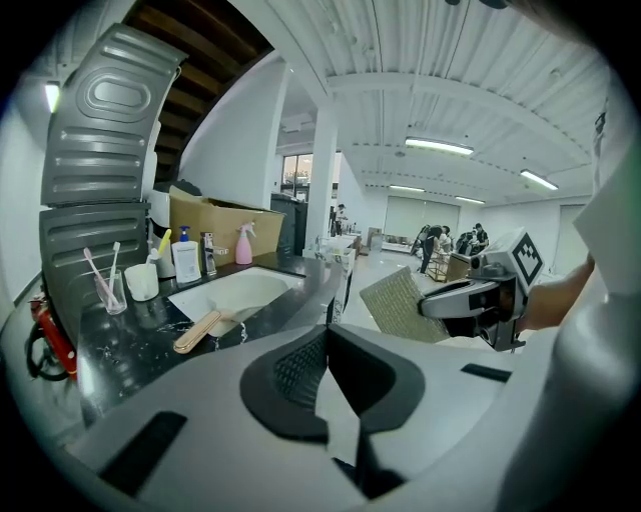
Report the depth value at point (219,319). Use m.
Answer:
0.301 m
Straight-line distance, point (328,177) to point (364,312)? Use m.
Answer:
1.806 m
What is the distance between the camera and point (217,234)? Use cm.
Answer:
61.6 cm
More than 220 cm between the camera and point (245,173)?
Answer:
no
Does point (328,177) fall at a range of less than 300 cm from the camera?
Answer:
yes
